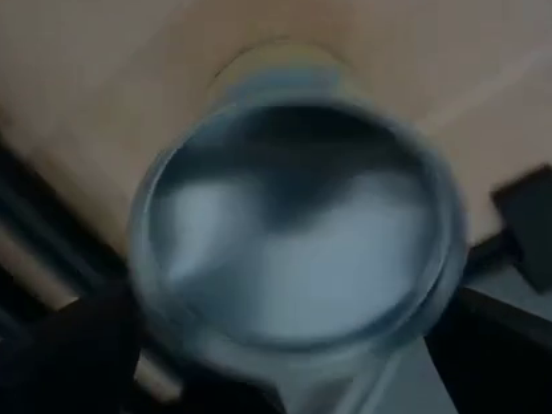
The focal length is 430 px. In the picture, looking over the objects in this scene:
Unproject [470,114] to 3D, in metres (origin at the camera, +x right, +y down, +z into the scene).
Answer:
(0.078, -0.037, 0.180)

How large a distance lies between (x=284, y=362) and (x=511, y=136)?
0.488 feet

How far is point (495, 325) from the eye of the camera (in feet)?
0.260

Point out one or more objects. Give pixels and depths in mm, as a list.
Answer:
- yellow-labelled can (295, 231): 87 mm

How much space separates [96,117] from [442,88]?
0.141 meters

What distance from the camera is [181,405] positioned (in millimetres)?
227

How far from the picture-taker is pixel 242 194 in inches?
3.35

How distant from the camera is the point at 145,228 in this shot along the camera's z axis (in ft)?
0.276

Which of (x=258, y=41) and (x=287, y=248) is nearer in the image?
(x=287, y=248)

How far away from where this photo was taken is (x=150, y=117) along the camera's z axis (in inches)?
6.96

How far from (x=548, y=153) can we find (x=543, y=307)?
8.3cm

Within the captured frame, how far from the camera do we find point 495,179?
19.4 cm

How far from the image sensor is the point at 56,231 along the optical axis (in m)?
0.190

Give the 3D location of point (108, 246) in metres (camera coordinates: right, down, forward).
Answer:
(-0.083, 0.019, 0.206)

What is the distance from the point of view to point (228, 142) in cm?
8.4

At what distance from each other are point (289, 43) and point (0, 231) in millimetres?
163
